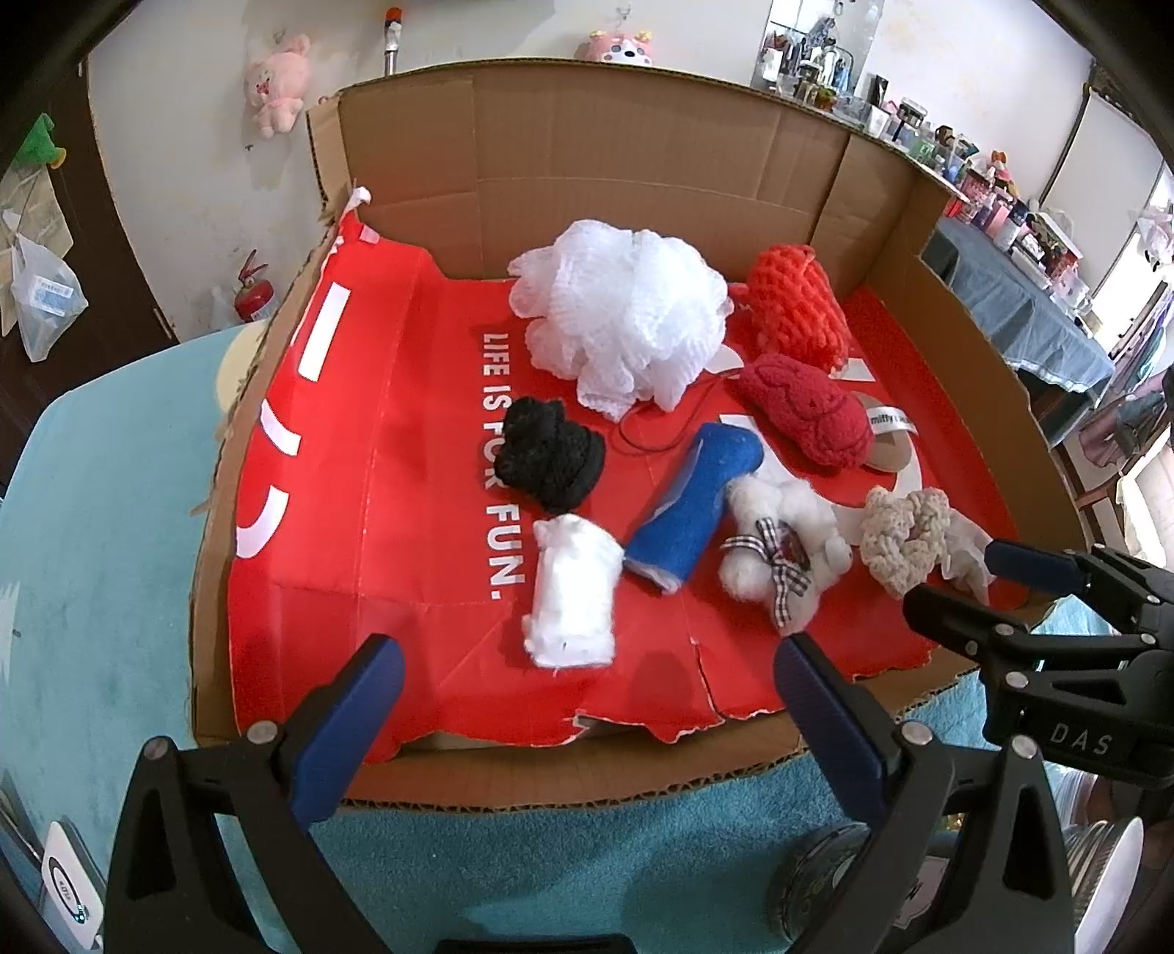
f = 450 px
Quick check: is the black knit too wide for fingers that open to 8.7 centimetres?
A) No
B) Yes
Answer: A
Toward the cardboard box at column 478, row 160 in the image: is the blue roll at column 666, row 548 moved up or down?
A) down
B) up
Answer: B
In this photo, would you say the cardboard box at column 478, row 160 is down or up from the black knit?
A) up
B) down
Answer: A
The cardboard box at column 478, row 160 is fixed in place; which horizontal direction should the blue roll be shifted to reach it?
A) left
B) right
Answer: A
